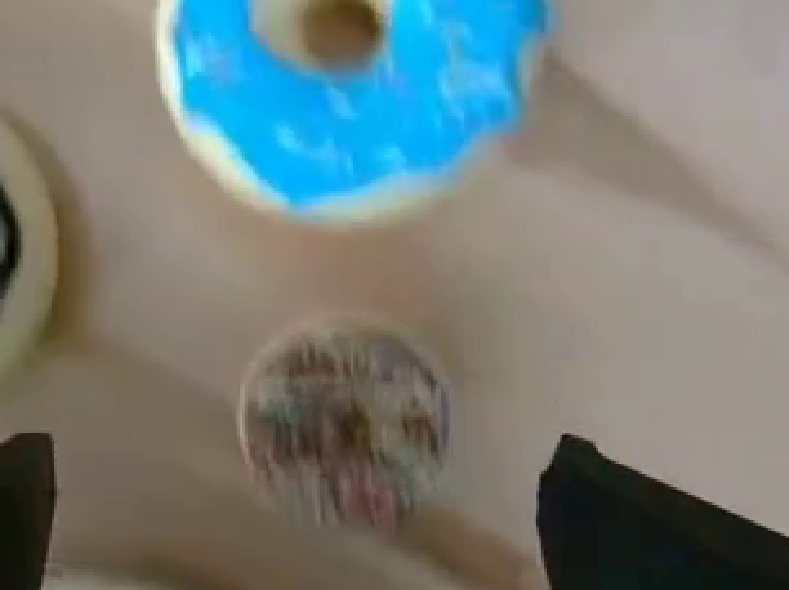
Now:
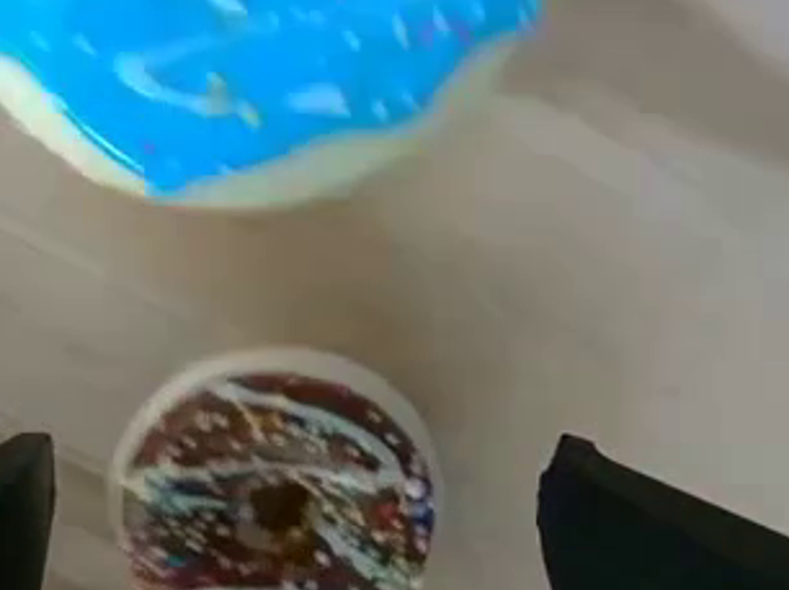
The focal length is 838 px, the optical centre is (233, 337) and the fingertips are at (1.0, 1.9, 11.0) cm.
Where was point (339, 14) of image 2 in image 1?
[402, 109]
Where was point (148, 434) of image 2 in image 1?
[267, 363]
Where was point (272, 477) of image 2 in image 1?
[344, 396]
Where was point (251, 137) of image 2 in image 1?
[349, 174]
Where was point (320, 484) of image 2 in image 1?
[376, 404]
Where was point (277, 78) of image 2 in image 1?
[367, 142]
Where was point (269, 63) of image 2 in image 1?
[363, 134]
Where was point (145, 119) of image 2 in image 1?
[288, 162]
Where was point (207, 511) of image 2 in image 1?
[302, 417]
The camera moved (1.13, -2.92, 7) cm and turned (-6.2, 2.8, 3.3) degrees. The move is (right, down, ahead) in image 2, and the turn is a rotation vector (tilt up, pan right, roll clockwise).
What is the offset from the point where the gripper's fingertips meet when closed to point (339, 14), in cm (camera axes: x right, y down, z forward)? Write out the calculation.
Match in image 1: (402, 109)
Lens distortion: small
With the camera's turn undone = (402, 109) rotated by (6.2, -2.8, -3.3) degrees = (349, 2)
Shift in y = 2 - 14 = -12 px
Pixels from centre = 2 - 337 = -335 px
Depth = (focal length * move down - pixels from centre * move ahead) / shift = (838 * (-2.92) - (-335) * 7) / (-12) = (-2446.96 - (-2345)) / (-12) = -101.96 / (-12) = 8.5 cm
Right of the camera = (x - centre x) * depth / focal length = (339 - 233) * 8.5 / 838 = 1.1 cm
Down from the camera = (y - centre y) * depth / focal length = (14 - 337) * 8.5 / 838 = -3.3 cm
From the fingertips = (right, down, depth) - fingertips = (1.1, -3.3, 8.5) - (1.0, 1.9, 11.0) = (0.1, -5.2, -2.5) cm
If I closed now, would that point be between the fingertips? no
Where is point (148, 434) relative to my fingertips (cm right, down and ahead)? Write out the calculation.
Match in image 1: (267, 363)
Lens distortion: small
With the camera's turn undone = (267, 363) rotated by (6.2, -2.8, -3.3) degrees = (225, 271)
Shift in y = 271 - 434 = -163 px
Pixels from centre = 271 - 337 = -66 px
Depth = (focal length * move down - pixels from centre * move ahead) / shift = (838 * (-2.92) - (-66) * 7) / (-163) = (-2446.96 - (-462)) / (-163) = -1984.96 / (-163) = 12.2 cm
Right of the camera = (x - centre x) * depth / focal length = (148 - 233) * 12.2 / 838 = -1.2 cm
Down from the camera = (y - centre y) * depth / focal length = (434 - 337) * 12.2 / 838 = 1.4 cm
From the fingertips = (right, down, depth) - fingertips = (-1.2, 1.4, 12.2) - (1.0, 1.9, 11.0) = (-2.2, -0.5, 1.2) cm
If I closed now, would that point be between the fingertips? maybe
